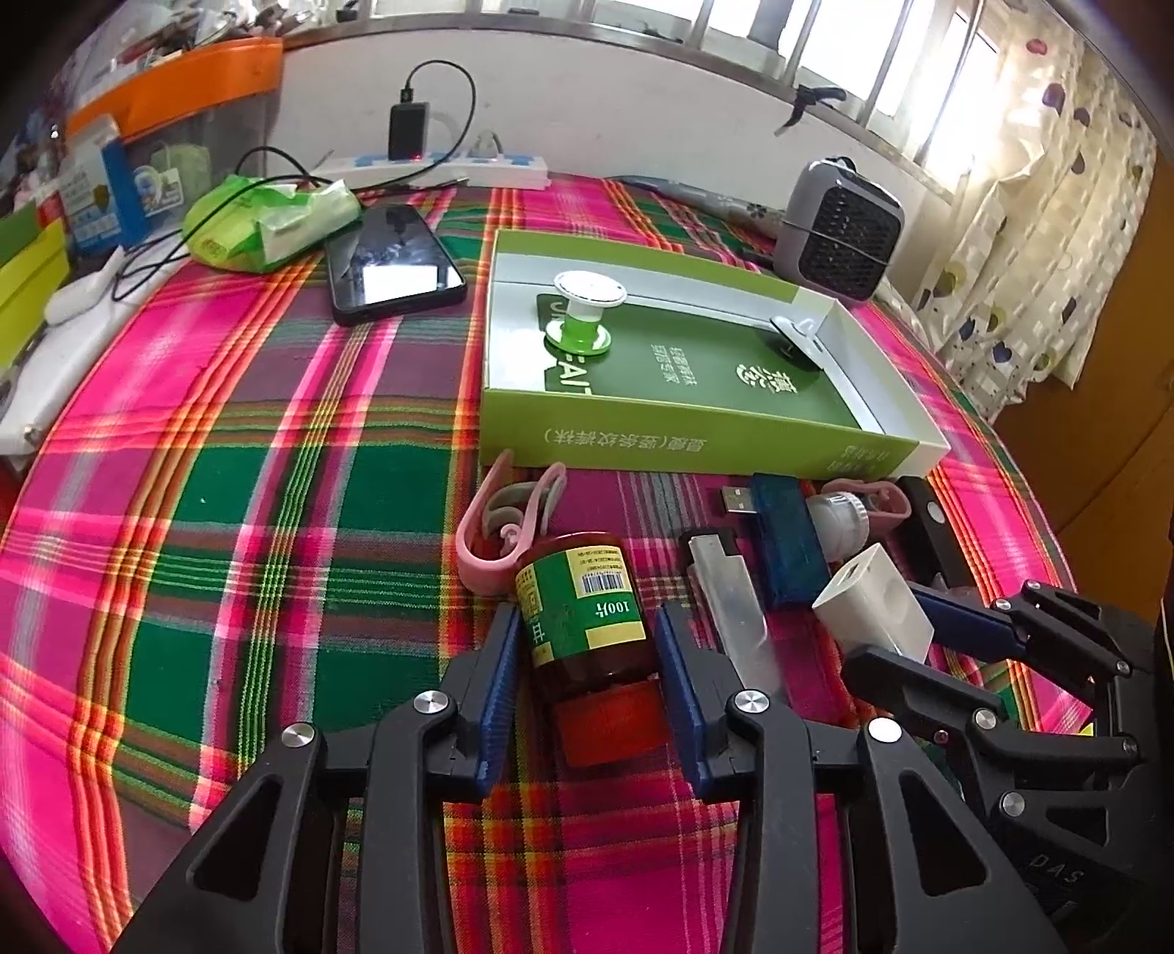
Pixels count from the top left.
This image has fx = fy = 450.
Q: How far does the phone located at [385, 266] lie from the point of view of this shot in centimeters? Answer in a sentence.
A: Along the camera's viewing axis, the phone located at [385, 266] is 21.9 cm out.
Q: For my lab report, what is the width of the brown pill bottle located at [593, 654] in centimeters? Answer in a sentence.
A: The breadth of the brown pill bottle located at [593, 654] is about 2.9 cm.
Q: What is the distance between the brown pill bottle located at [593, 654] and the green-rimmed box tray located at [698, 385], measured point to point in centimeters? Answer in a sentence.
A: A string stretched from the brown pill bottle located at [593, 654] to the green-rimmed box tray located at [698, 385] would measure 15.4 cm.
Q: What is the distance between the camera and the green-rimmed box tray located at [698, 385] in centimeters? Answer in a sentence.
A: The green-rimmed box tray located at [698, 385] appears at a camera distance of 21.2 cm.
